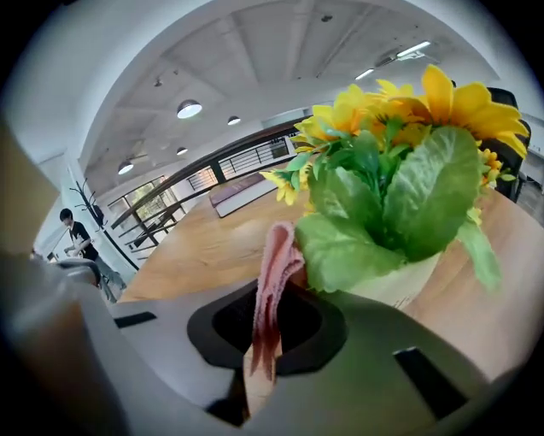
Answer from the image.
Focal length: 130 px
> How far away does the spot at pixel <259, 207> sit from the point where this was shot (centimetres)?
33.4
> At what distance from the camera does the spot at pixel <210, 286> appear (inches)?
6.8
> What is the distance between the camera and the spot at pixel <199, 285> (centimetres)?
17.9
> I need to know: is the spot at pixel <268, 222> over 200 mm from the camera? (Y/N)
Y
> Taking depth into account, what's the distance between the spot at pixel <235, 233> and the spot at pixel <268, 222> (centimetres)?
7.5
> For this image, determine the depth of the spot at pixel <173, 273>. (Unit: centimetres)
21.7
